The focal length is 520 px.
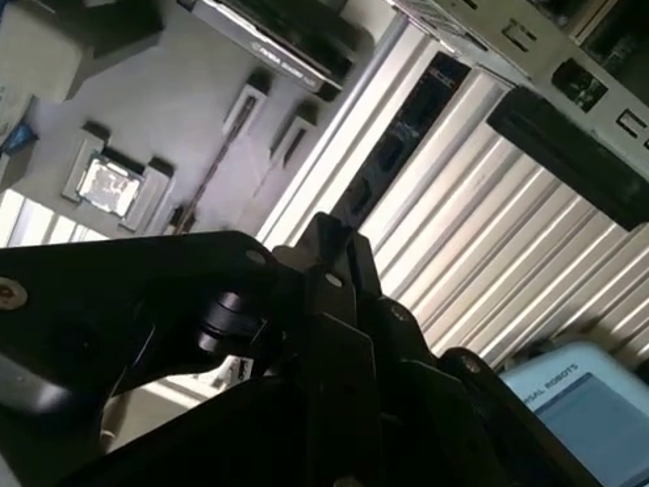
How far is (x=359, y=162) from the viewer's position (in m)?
0.365

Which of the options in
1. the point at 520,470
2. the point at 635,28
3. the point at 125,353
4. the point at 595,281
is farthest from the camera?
the point at 595,281

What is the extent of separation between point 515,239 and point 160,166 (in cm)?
26.4

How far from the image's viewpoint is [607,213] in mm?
240

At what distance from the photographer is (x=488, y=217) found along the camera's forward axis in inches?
15.27

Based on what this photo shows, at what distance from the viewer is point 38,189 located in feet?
1.175

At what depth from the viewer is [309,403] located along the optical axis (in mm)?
74

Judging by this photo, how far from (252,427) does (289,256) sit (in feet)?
0.180

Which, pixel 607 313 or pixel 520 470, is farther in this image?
pixel 607 313

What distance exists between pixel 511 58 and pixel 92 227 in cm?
31.0

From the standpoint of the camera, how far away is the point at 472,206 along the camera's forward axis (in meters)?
0.384

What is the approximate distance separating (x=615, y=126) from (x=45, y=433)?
0.193 meters

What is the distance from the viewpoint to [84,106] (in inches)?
13.11

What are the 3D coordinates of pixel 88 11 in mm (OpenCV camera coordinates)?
(-114, -112, 252)

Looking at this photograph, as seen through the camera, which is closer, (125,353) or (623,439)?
(125,353)

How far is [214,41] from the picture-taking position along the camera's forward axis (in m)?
0.317

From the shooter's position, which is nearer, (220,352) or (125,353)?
(125,353)

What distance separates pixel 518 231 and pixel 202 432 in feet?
1.191

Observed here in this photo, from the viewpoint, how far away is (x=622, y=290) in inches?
16.51

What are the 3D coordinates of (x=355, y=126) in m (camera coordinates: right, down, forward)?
(0.021, -0.078, 0.354)

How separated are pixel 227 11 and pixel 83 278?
0.656ft

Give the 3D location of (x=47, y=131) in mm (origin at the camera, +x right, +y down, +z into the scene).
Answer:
(-182, -74, 340)

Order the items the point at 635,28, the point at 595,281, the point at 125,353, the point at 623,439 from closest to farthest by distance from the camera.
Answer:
the point at 125,353 → the point at 635,28 → the point at 595,281 → the point at 623,439
